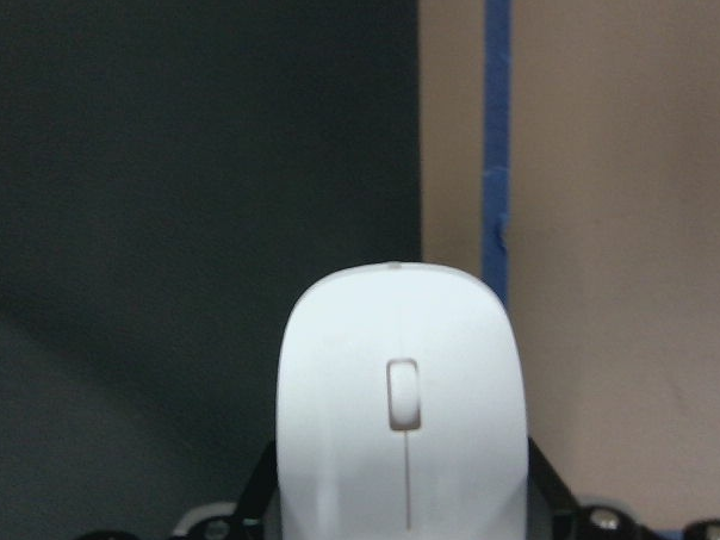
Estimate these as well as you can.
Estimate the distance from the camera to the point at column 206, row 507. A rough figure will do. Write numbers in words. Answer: nineteen centimetres
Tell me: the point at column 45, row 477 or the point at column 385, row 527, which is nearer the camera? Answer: the point at column 385, row 527
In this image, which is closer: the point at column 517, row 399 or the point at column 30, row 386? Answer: the point at column 517, row 399
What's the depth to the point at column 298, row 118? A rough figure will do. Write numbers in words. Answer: twenty centimetres
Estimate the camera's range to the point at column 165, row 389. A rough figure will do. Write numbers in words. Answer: twenty centimetres
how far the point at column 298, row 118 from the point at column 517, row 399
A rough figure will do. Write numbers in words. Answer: twelve centimetres
